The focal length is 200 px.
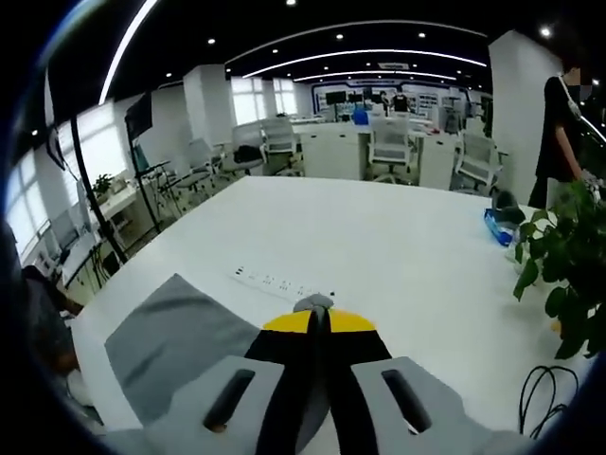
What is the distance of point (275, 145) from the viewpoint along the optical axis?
2728 millimetres

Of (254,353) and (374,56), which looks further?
(374,56)

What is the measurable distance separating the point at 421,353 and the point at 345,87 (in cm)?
685.0

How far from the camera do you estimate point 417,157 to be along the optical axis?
7.271 feet

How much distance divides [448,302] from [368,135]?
2.466 metres

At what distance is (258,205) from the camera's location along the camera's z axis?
0.757m

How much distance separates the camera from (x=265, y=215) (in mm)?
677

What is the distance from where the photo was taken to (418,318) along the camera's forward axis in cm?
30.1

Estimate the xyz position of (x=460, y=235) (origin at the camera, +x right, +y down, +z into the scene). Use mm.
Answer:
(434, 37, 468)

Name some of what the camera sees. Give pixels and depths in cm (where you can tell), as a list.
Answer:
- green potted plant [563, 275]
- table [398, 245]: 47.5 cm
- white power strip [275, 283]: 41.8 cm

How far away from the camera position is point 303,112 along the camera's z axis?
19.518 feet

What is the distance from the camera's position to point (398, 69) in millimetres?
4240

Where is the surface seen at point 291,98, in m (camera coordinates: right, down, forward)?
(-0.691, -4.165, 5.758)

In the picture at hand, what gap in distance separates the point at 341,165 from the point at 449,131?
1.723 m

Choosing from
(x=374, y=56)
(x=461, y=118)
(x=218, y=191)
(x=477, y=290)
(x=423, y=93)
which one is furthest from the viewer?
(x=423, y=93)

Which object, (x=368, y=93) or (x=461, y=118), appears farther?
(x=368, y=93)

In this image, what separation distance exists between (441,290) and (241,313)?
41.3 cm

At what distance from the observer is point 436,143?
73.45 inches
